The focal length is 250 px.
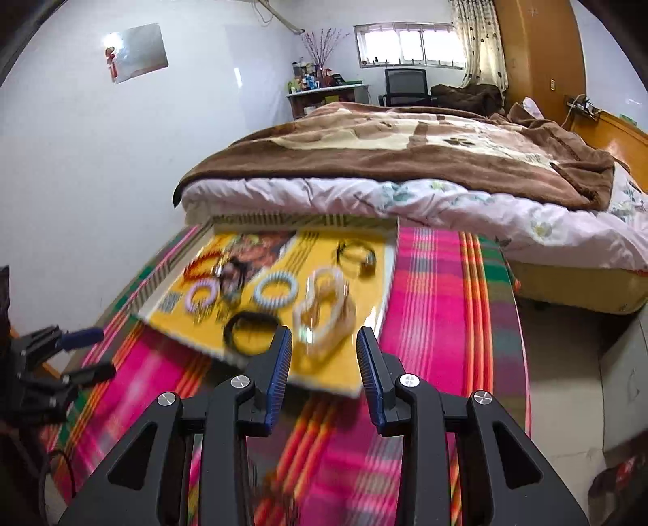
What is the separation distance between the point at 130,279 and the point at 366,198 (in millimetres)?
1389

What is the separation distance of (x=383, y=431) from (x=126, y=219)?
1.547 metres

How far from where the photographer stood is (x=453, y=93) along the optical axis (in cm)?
156.0

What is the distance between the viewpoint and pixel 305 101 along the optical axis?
222.2 centimetres

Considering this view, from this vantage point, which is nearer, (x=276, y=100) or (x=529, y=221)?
(x=529, y=221)

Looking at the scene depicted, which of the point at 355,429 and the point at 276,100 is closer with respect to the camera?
the point at 355,429

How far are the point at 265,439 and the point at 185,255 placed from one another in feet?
1.033

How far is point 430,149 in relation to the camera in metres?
0.717

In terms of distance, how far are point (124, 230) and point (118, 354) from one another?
1215mm

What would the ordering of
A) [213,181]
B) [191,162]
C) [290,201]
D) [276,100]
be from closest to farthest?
[290,201]
[213,181]
[191,162]
[276,100]

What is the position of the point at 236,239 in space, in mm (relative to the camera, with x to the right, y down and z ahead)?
(-144, -54, 398)

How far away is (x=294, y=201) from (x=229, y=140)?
4.742 ft

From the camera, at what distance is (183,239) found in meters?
0.450

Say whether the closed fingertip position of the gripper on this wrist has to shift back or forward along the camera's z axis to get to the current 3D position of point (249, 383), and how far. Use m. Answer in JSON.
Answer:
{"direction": "back", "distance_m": 0.053}

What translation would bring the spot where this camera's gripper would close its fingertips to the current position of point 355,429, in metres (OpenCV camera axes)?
(0.025, 0.089, 0.040)

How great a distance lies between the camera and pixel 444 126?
968 millimetres

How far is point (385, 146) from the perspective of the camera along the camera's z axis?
783 mm

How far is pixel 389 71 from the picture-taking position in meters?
1.851

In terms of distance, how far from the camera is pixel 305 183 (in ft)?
2.122

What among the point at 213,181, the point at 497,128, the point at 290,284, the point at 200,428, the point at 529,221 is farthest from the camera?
the point at 497,128

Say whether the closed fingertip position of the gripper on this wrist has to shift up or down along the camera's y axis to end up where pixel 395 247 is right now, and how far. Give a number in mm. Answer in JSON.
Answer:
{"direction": "up", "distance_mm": 68}

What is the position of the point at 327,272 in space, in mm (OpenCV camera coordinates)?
(5, 1, 256)

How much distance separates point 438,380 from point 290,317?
0.160 m

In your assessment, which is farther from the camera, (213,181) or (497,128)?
(497,128)

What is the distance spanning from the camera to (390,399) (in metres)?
0.072

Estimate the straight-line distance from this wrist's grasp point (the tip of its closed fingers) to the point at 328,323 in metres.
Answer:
0.075

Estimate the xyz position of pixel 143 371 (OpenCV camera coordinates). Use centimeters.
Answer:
(-22.2, 12.4, 23.2)
